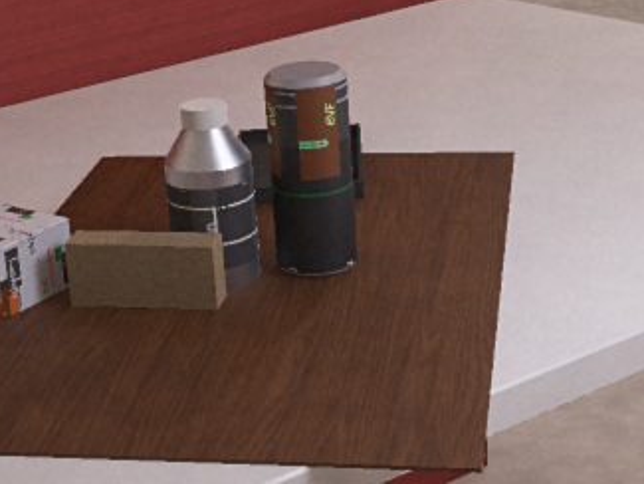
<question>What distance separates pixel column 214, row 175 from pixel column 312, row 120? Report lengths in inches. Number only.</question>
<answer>3</answer>
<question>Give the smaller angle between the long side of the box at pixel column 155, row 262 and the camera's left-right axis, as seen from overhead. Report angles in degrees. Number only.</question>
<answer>11</answer>
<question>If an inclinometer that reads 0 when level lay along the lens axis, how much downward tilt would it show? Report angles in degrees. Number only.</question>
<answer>21</answer>
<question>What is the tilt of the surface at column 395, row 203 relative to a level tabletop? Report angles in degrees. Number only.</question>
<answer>0</answer>
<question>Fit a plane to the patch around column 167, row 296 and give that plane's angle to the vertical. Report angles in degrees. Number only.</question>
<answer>0</answer>
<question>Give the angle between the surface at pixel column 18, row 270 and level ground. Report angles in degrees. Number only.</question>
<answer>90</answer>
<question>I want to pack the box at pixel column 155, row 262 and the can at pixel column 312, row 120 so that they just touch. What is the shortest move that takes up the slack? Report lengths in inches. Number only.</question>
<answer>2</answer>
